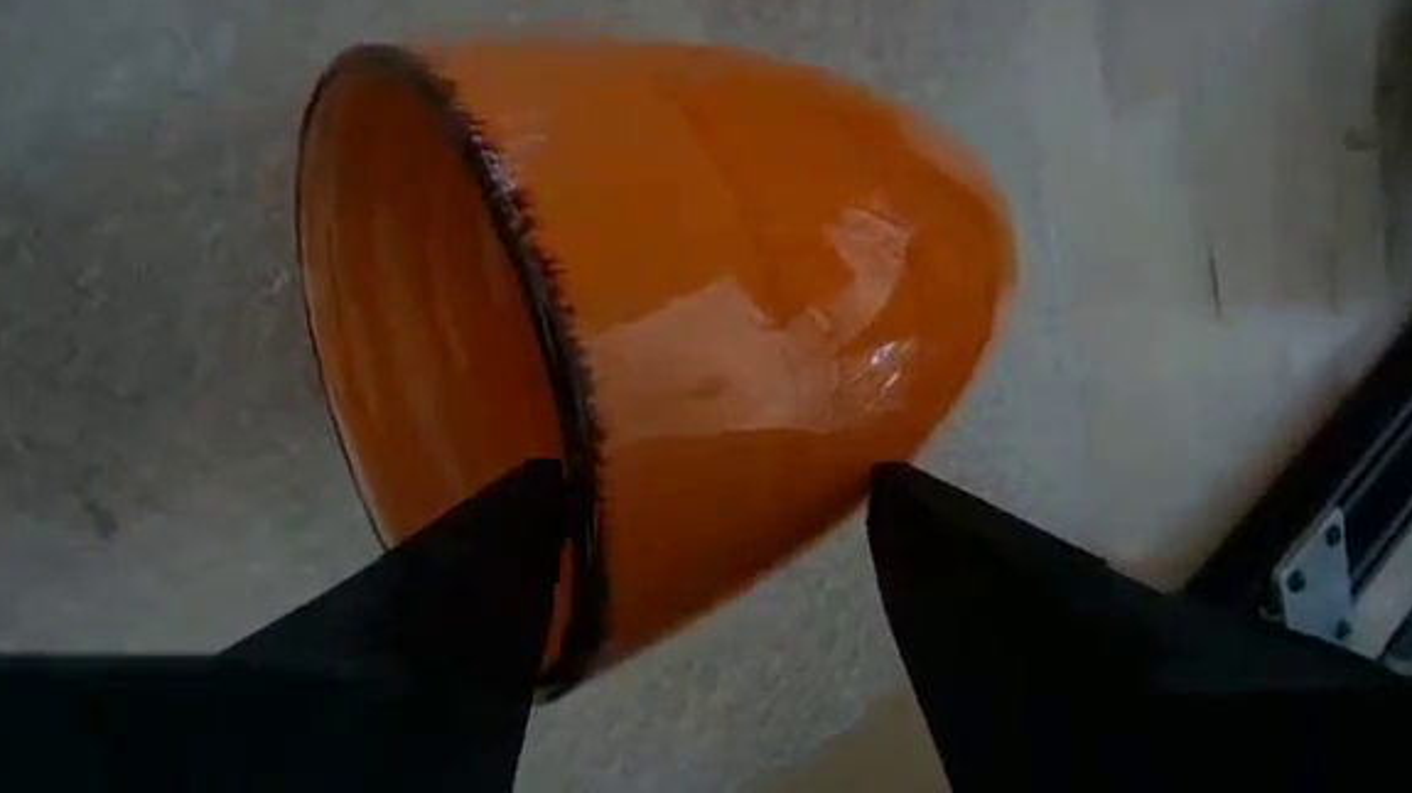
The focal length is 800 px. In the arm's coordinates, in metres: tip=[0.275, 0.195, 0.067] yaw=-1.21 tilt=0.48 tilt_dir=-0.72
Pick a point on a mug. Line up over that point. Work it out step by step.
Mug: pixel (664, 330)
Where the gripper would land: (570, 407)
Error right in the picture: about -0.017 m (measured in the arm's xy plane; from this camera angle, the point appears right of the landing spot)
Error up in the picture: about 0.025 m
Picture right, in the arm's axes = (cos(yaw), sin(yaw)) = (cos(-1.21), sin(-1.21)) = (0.353, -0.936)
Picture up, in the arm's axes = (-sin(yaw), cos(yaw)) = (0.936, 0.353)
Move = error right * picture right + error up * picture up = -0.017 * (0.353, -0.936) + 0.025 * (0.936, 0.353) = (0.017, 0.025) m
Target = tip + move = (0.275, 0.195) + (0.017, 0.025) = (0.292, 0.220) m
Distance to move = sqrt(0.017^2 + 0.025^2) = 0.030 m
Lined up before the move (within 0.02 m)? 0.030 >= 0.02, so no
